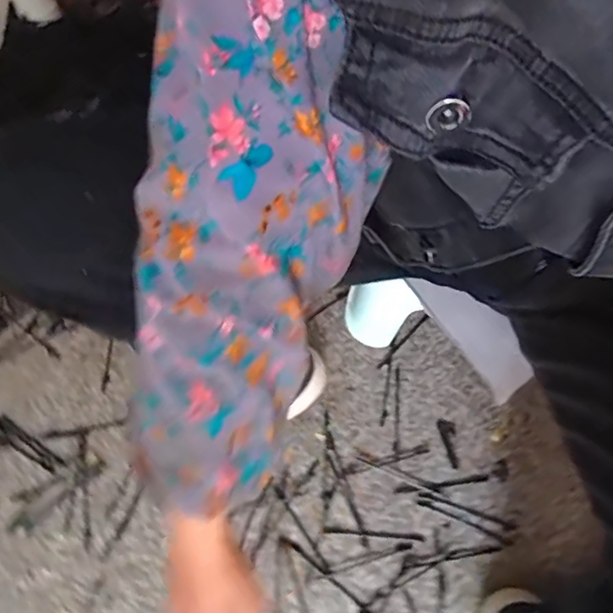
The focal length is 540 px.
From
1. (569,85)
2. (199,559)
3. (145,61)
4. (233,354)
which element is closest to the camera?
(569,85)

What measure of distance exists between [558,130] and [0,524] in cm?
71.8

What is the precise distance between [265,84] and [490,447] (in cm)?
59.2

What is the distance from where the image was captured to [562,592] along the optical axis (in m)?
0.62

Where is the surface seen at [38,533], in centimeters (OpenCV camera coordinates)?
(-31.8, 26.9, 64.1)

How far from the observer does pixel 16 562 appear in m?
0.63

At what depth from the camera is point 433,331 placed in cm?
73.2

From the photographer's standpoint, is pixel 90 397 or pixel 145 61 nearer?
pixel 90 397

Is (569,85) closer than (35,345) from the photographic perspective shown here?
Yes

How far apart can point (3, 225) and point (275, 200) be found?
0.16 metres

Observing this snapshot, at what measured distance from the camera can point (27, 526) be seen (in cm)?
64.2

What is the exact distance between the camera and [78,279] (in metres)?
0.32

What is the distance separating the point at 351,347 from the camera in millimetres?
720

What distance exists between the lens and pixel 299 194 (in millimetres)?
236

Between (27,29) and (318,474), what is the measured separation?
90.0cm

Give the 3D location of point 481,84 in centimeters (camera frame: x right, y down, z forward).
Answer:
(6.6, -8.3, 19.9)

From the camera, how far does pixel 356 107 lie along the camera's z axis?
181mm

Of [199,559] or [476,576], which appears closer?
[199,559]

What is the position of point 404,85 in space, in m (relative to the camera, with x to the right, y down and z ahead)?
(0.034, -0.076, 0.181)

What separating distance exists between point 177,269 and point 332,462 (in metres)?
0.47

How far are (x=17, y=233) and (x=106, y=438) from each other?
0.45 m

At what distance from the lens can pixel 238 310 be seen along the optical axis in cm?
27.4

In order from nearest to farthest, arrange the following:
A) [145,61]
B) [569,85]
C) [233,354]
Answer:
[569,85] < [233,354] < [145,61]
